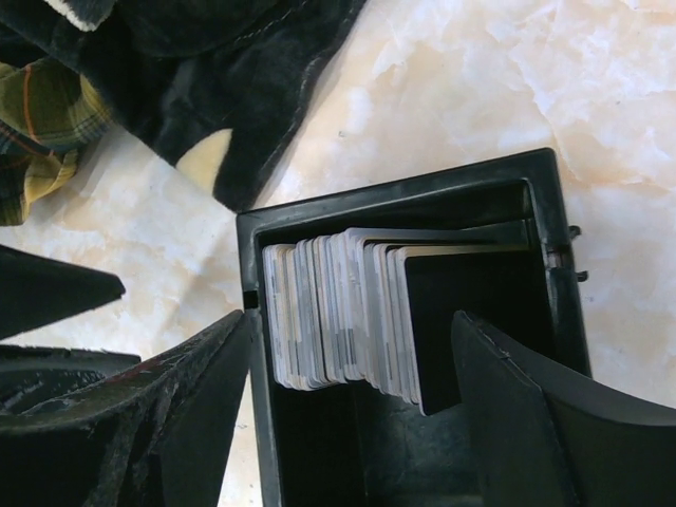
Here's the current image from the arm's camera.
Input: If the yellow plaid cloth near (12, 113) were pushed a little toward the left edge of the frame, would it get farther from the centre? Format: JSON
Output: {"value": "yes"}
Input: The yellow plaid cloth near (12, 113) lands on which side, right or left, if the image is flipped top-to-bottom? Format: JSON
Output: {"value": "left"}
